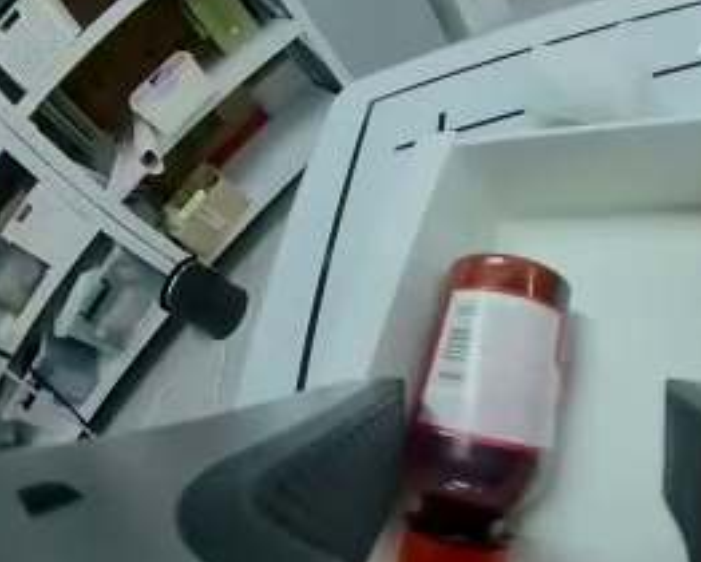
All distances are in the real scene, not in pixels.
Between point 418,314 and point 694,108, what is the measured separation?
191 mm

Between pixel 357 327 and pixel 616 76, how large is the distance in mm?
196

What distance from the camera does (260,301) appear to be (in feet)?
5.577

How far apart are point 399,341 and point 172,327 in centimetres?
203.5

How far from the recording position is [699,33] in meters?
0.164

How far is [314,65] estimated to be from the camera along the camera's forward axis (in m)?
1.788

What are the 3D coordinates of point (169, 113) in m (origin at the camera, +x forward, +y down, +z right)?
(1.321, -0.505, -0.620)

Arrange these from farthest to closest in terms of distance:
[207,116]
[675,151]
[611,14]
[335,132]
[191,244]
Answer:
[207,116], [191,244], [335,132], [611,14], [675,151]

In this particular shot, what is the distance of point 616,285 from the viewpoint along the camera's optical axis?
137 millimetres

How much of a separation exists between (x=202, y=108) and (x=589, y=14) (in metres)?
1.385

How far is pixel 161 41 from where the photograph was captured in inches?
66.90

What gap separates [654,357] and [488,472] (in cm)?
7.4

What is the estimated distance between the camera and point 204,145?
77.40 inches

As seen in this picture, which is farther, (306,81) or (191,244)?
(306,81)

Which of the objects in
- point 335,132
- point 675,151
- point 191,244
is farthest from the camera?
point 191,244

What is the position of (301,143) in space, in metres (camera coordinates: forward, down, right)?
(1.741, -0.569, -0.231)

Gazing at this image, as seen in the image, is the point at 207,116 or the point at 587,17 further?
the point at 207,116

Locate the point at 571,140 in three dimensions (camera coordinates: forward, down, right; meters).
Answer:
(0.120, -0.048, 0.074)

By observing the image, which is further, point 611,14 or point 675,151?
point 611,14

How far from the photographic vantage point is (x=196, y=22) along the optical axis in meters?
1.552

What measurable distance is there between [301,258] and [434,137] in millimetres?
161

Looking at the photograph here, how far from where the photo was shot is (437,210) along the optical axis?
146 millimetres

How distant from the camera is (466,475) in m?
0.106
